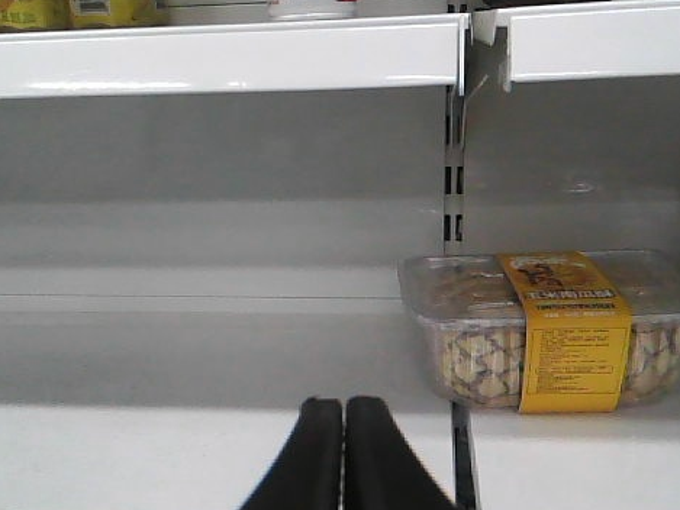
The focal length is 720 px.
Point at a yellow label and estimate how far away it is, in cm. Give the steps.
Position in the image: (579, 319)
Endpoints: (527, 336), (629, 323)
Apparent size = sqrt((629 - 527)**2 + (336 - 323)**2) = 103 px
Real size ~ 7.1 cm
Distance = focal length * real size / apparent size = 720 * 7.1 / 103 = 49.6 cm
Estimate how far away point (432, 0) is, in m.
0.657
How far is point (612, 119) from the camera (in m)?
0.669
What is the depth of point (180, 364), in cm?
68.2
